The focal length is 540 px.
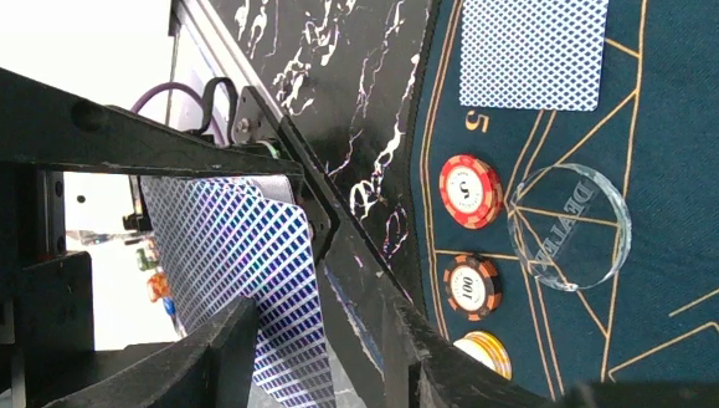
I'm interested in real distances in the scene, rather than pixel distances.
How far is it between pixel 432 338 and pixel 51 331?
132 mm

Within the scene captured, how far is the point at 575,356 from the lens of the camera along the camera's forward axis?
279mm

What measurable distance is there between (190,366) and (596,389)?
7.2 cm

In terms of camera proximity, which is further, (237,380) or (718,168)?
(718,168)

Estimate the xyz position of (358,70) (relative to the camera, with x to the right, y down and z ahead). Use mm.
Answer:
(-1, -98, 409)

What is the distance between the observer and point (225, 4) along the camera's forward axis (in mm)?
587

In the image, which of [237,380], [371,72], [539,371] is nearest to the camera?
[237,380]

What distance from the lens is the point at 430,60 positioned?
0.341m

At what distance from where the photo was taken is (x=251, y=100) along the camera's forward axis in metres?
0.556

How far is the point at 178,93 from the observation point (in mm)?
736

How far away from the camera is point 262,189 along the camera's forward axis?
0.143 m

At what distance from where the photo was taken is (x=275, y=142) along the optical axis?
1.711 feet

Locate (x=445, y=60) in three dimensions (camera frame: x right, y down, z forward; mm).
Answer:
(51, -86, 332)

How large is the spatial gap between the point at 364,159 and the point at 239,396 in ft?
1.024

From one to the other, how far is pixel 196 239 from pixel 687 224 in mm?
198

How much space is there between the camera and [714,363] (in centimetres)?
22.4

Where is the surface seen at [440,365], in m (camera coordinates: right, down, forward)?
(0.014, 0.028, 0.092)

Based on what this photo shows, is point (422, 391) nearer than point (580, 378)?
Yes

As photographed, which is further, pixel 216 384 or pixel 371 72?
pixel 371 72

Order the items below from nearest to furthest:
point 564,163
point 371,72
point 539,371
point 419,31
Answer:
1. point 564,163
2. point 539,371
3. point 419,31
4. point 371,72

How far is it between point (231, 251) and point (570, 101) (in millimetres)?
189

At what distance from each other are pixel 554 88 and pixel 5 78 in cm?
23.3

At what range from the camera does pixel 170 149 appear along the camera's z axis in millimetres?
159
